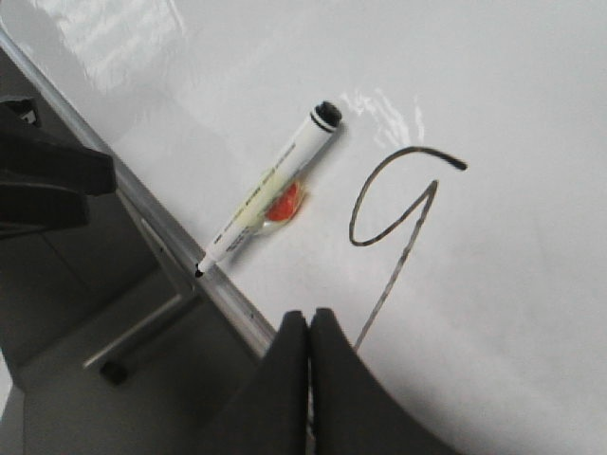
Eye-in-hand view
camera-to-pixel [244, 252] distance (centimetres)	30
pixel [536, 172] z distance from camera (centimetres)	19
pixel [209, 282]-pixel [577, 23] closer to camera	pixel [577, 23]
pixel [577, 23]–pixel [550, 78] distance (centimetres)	2
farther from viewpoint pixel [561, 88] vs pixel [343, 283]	pixel [343, 283]
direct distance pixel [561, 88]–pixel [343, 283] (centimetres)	13
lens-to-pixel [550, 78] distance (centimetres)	18
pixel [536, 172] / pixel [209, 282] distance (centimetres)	22
